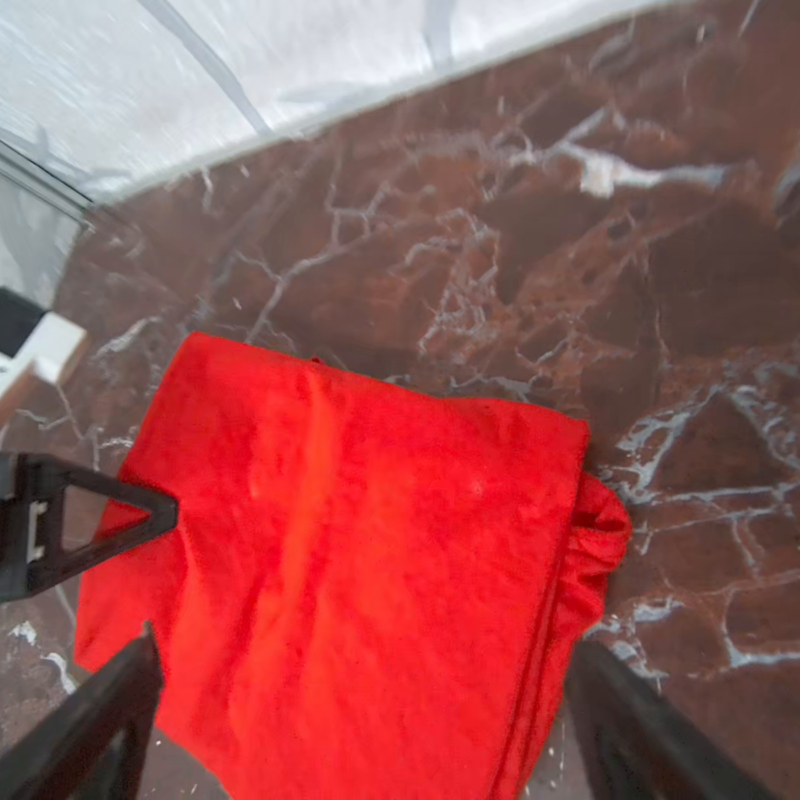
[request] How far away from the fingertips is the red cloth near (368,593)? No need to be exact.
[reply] 5in
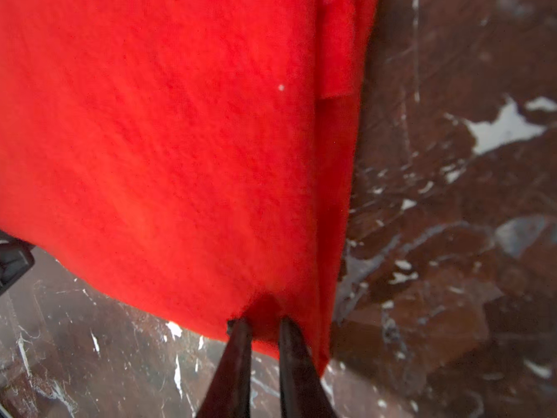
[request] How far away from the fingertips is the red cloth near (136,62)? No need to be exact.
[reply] 3in
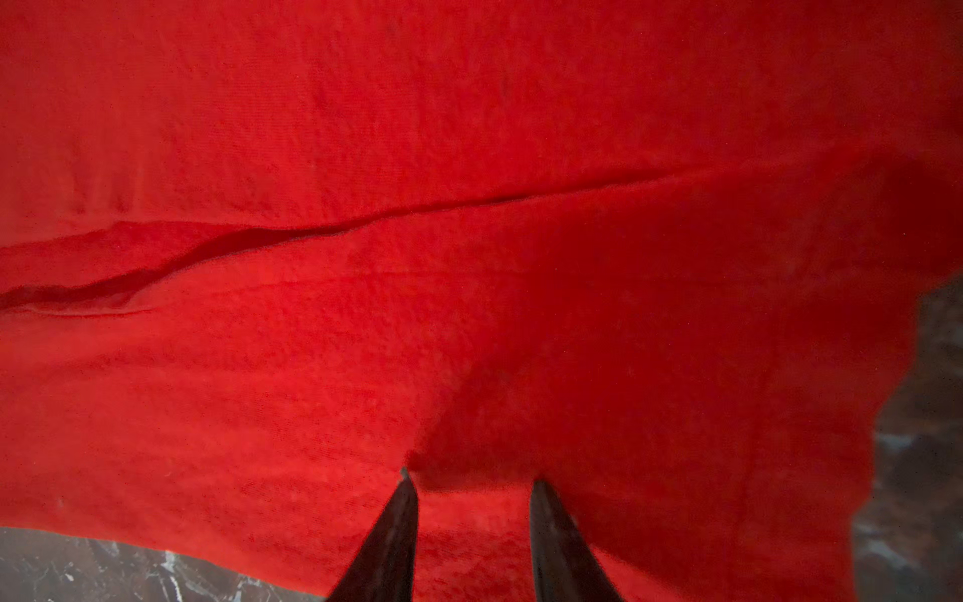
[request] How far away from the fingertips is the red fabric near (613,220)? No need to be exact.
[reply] 3in
